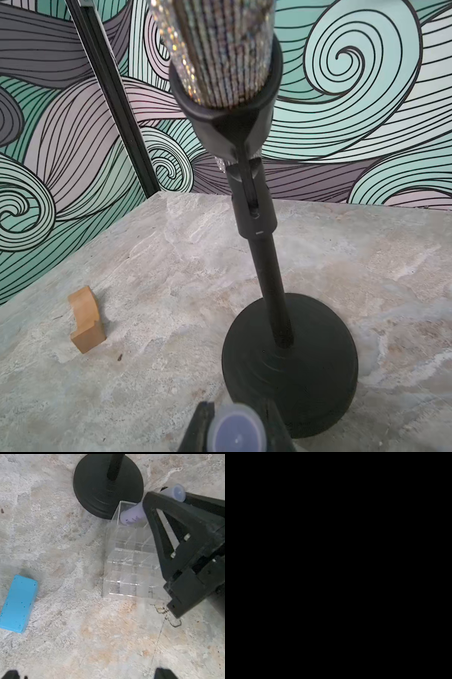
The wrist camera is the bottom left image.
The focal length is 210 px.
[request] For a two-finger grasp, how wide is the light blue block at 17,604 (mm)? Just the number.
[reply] 31
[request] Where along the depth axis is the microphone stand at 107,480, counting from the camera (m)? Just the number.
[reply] 0.320
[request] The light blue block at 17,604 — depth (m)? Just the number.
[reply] 0.240
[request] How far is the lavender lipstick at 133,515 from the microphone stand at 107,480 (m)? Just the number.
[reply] 0.107
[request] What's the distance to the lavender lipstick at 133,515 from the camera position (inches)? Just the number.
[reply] 9.3
